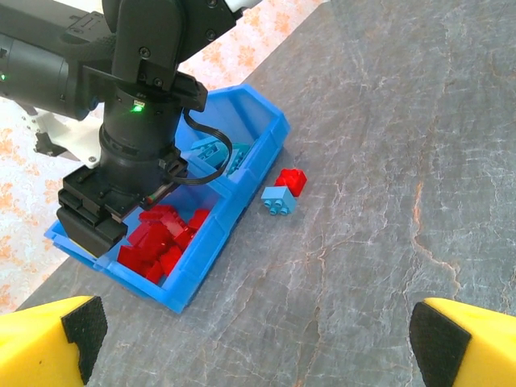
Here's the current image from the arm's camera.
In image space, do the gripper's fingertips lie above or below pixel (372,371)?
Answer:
In the 2D image, the gripper's fingertips are above pixel (372,371).
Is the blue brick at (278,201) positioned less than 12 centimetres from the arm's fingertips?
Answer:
nope
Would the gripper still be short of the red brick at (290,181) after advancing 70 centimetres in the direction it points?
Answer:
nope
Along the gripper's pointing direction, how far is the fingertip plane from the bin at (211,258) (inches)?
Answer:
It's 9.5 inches.
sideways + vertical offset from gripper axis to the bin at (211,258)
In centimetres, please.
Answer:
To center the bin at (211,258) on the tool axis, the gripper moves 5.6 centimetres to the left and 16.4 centimetres down.
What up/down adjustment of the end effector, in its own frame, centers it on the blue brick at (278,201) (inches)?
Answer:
You'd move 4.1 inches down.
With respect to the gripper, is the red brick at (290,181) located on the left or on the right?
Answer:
My answer: right.
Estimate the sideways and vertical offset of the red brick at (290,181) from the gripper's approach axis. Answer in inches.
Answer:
Move 1.6 inches to the right and 3.7 inches down.
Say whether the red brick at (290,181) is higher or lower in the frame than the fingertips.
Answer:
In the frame, the red brick at (290,181) appears higher than the fingertips.
